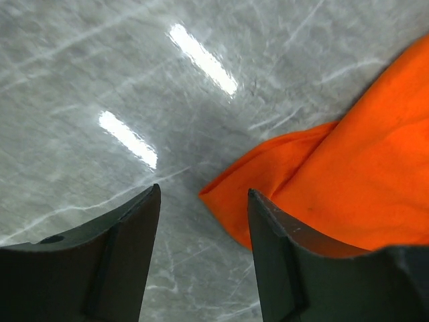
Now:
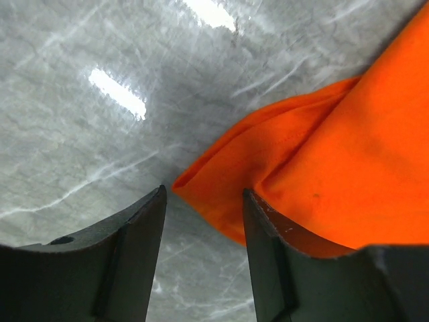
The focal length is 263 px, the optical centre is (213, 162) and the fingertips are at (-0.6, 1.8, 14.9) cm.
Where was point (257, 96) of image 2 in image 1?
[267, 130]
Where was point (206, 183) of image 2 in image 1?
[225, 194]
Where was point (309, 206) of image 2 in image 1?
[305, 217]
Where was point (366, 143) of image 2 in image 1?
[347, 169]
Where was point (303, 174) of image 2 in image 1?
[299, 191]
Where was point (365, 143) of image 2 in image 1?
[346, 169]
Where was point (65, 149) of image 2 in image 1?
[120, 159]
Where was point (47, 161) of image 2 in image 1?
[104, 168]
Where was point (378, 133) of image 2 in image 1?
[356, 162]
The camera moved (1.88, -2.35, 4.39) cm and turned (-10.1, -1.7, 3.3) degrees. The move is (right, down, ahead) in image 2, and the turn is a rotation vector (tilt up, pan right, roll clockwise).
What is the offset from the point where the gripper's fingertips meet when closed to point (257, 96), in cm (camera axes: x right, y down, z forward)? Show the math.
Same point in image 1: (267, 130)
Lens distortion: small
Without the rotation = (267, 130) rotated by (10.1, 1.7, -3.3) degrees = (274, 78)
Disparity in y = 78 - 96 = -18 px
Pixels from centre = 78 - 162 = -84 px
Depth = (focal length * move down - pixels from centre * move ahead) / disparity = (263 * (-2.35) - (-84) * 4.39) / (-18) = (-618.05 - (-368.76)) / (-18) = -249.29 / (-18) = 13.8 cm
Right of the camera = (x - centre x) * depth / focal length = (257 - 213) * 13.8 / 263 = 2.3 cm
Down from the camera = (y - centre y) * depth / focal length = (96 - 162) * 13.8 / 263 = -3.5 cm
Offset = (right, down, depth) - fingertips = (2.3, -3.5, 13.8) - (-0.6, 1.8, 14.9) = (2.9, -5.3, -1.1) cm
Would the fingertips close on that exact spot? no
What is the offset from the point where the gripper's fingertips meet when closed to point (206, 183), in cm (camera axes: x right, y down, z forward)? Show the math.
Same point in image 1: (225, 194)
Lens distortion: small
Without the rotation = (225, 194) rotated by (10.1, 1.7, -3.3) degrees = (233, 147)
Disparity in y = 147 - 183 = -36 px
Pixels from centre = 147 - 162 = -15 px
Depth = (focal length * move down - pixels from centre * move ahead) / disparity = (263 * (-2.35) - (-15) * 4.39) / (-36) = (-618.05 - (-65.85)) / (-36) = -552.2 / (-36) = 15.3 cm
Right of the camera = (x - centre x) * depth / focal length = (206 - 213) * 15.3 / 263 = -0.4 cm
Down from the camera = (y - centre y) * depth / focal length = (183 - 162) * 15.3 / 263 = 1.2 cm
Offset = (right, down, depth) - fingertips = (-0.4, 1.2, 15.3) - (-0.6, 1.8, 14.9) = (0.2, -0.6, 0.4) cm
Would the fingertips close on that exact spot? maybe
